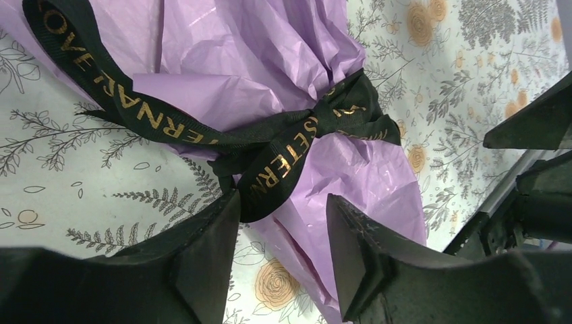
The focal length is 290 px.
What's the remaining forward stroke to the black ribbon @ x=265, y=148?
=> 15 mm.
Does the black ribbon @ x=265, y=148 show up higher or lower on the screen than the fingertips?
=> Higher.
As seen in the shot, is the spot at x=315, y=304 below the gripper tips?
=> Yes.
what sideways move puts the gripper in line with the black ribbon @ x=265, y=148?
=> Left: 8 mm.
